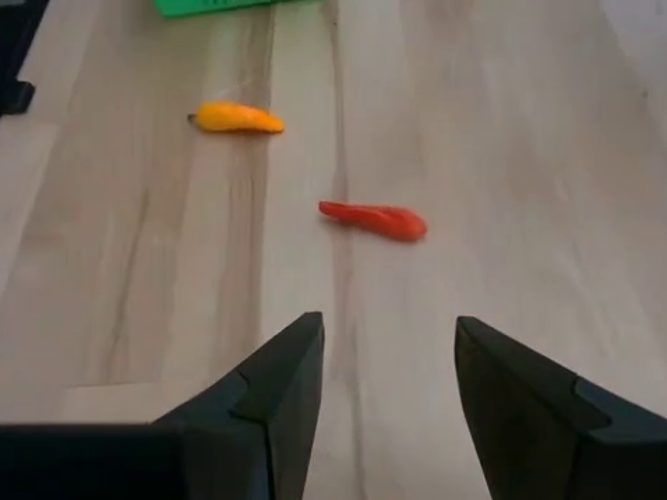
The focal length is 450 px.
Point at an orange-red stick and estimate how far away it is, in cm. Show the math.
Position in the image: (391, 221)
Edges: (320, 203), (425, 230)
Span in pixels = √((425 - 320)² + (230 - 203)²) = 108 px
Actual span ≈ 5.8 cm
Depth = focal length · actual span / span in pixels = 450 · 5.8 / 108 = 24.2 cm
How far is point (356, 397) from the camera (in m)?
0.205
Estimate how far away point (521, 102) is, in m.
0.281
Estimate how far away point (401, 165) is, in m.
0.264
